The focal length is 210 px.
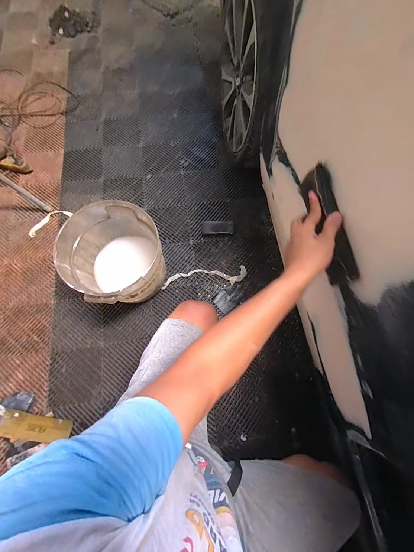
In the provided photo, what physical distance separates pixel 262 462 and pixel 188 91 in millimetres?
1710

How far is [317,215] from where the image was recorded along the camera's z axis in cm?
39.3

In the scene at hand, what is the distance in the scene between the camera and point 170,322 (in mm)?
556

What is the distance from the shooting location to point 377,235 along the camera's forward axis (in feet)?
1.067

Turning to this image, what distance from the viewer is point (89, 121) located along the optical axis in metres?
1.166

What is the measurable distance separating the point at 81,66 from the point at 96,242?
1.252 m

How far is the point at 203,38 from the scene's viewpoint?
4.641 feet

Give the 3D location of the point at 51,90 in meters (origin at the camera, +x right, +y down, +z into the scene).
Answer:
(-0.872, -1.040, 1.189)

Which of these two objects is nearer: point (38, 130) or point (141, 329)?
point (141, 329)

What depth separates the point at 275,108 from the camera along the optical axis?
53.5cm

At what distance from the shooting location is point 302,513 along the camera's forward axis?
439 millimetres

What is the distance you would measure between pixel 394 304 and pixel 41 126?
5.410ft

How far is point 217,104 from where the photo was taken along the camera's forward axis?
1.173 m

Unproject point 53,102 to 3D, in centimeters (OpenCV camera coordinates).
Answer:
(-84.8, -95.9, 117.7)

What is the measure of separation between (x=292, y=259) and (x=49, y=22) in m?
2.175

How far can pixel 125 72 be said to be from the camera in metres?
1.264

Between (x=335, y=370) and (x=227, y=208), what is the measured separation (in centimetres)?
79.6

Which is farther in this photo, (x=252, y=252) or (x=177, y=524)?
(x=252, y=252)

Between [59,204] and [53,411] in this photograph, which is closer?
[53,411]

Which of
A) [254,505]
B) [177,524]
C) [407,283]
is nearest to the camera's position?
[177,524]

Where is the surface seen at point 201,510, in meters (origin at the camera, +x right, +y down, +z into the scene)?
(-0.006, 0.266, 0.241)

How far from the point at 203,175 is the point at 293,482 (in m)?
1.179

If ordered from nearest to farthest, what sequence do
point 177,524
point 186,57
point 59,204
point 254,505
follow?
1. point 177,524
2. point 254,505
3. point 59,204
4. point 186,57
